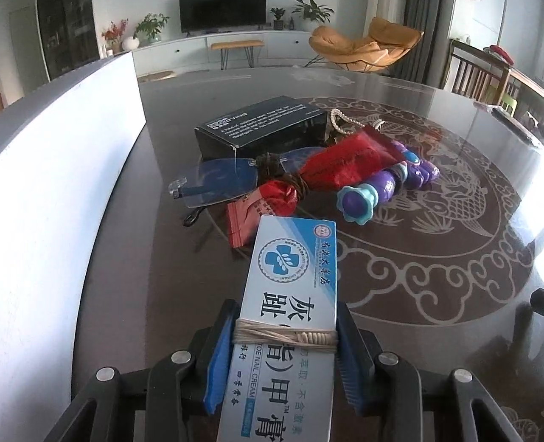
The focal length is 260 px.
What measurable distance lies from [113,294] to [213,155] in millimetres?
127

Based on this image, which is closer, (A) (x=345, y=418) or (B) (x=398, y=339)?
(A) (x=345, y=418)

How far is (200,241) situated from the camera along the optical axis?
6.10 inches

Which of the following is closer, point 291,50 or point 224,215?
point 224,215

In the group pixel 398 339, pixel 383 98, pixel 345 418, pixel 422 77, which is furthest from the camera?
pixel 422 77

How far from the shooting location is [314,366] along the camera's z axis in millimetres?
84

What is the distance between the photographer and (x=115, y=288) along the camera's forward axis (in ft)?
0.43

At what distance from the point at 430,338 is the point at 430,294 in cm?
2.8

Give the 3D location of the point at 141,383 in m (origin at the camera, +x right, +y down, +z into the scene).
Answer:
(-0.043, 0.051, 0.064)

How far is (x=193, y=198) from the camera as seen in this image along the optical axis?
6.24 inches

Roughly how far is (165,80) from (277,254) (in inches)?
18.89

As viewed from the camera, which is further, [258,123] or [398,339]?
[258,123]

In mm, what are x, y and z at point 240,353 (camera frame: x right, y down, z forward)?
(-12, 49, 87)

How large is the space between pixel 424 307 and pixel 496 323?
60 mm

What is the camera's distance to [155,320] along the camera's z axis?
0.12 m

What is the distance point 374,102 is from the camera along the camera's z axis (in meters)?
0.34

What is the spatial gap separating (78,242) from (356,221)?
17.4 cm

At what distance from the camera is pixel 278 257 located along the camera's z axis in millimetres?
115

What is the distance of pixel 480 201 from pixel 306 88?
0.950 ft

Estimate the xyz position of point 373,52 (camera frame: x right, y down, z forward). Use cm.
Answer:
(67.4, -118.1, 142.5)

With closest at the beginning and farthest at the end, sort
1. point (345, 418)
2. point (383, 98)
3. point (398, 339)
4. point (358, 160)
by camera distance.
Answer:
point (345, 418), point (398, 339), point (358, 160), point (383, 98)

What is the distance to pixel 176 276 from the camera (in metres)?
0.14

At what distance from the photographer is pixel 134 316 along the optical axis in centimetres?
11.9
